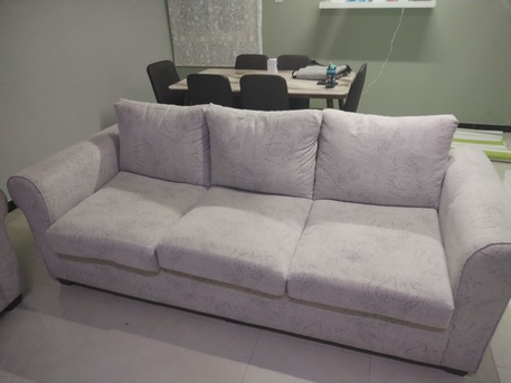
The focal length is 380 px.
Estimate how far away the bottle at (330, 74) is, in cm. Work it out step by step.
Edge pixels: (330, 63), (330, 88)
Actual size ≈ 24.2 cm
Apparent size = 88 − 63 = 25 px
Distance from the camera = focal length × actual size ÷ apparent size = 380 × 24.2 ÷ 25 = 367.8 cm
